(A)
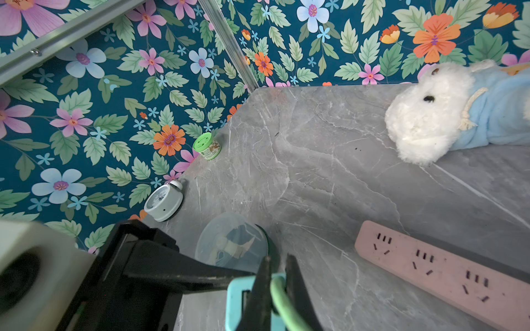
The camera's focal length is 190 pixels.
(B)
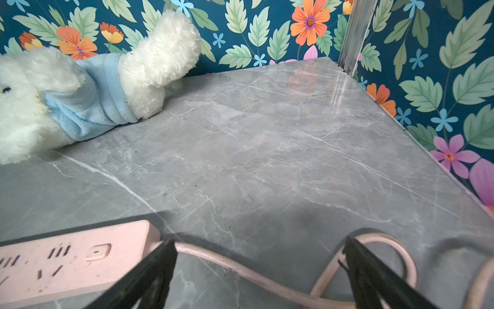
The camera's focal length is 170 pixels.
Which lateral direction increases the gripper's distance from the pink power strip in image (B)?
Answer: right
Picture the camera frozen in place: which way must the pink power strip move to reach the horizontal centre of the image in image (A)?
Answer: left
